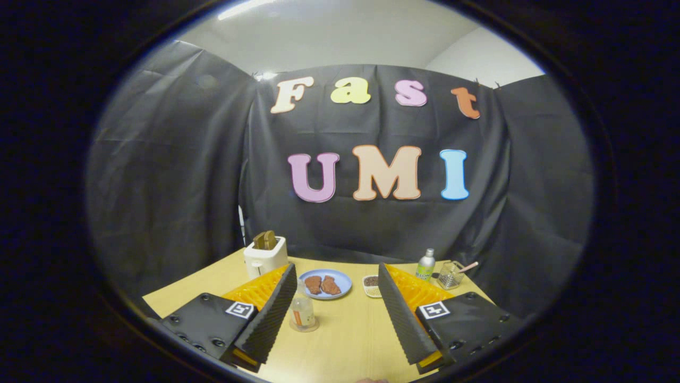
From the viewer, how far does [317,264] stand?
2.524 ft

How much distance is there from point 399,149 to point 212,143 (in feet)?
3.369

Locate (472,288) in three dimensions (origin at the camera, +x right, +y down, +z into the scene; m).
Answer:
(0.513, 0.409, 0.449)

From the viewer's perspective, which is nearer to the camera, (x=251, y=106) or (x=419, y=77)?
(x=419, y=77)

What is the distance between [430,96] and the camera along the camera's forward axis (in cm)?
72.1

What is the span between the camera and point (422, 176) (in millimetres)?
794

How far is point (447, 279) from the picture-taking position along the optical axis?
1.658 ft

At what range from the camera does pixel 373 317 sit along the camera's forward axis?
0.396 m

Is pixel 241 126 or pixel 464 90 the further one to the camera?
pixel 241 126

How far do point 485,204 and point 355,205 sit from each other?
2.449 ft

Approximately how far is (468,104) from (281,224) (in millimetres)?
1432

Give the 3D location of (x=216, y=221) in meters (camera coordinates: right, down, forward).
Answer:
(-0.723, 0.149, 0.790)

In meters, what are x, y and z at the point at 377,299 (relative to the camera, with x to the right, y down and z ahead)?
(0.118, 0.395, 0.491)

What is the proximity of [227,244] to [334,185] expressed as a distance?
2.557 feet

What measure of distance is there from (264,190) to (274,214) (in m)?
0.181

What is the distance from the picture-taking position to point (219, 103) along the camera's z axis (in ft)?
2.266

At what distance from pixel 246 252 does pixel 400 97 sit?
110.4cm

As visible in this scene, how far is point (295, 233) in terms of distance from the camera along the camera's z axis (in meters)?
1.001

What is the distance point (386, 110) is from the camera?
0.790 m

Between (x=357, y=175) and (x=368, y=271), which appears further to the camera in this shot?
(x=357, y=175)

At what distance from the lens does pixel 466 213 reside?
29.27 inches
